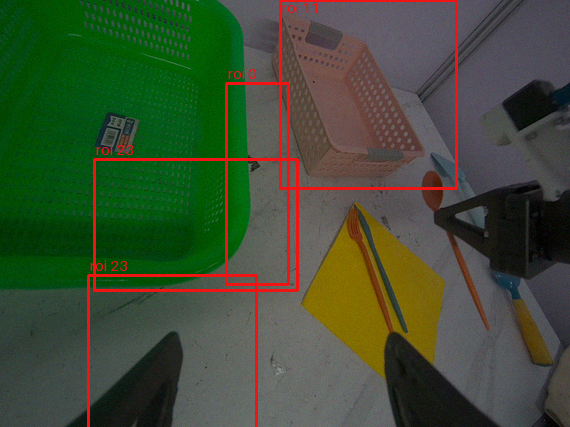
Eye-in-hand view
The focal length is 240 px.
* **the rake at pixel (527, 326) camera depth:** 43.2 cm.
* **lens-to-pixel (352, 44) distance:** 50.9 cm.
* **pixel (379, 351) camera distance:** 31.3 cm.
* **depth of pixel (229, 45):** 31.3 cm.
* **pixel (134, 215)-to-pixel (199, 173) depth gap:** 5.1 cm.
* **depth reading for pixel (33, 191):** 23.7 cm.
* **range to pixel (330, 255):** 34.4 cm.
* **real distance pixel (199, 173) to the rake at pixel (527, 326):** 60.9 cm.
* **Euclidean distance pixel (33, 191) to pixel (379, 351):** 42.2 cm.
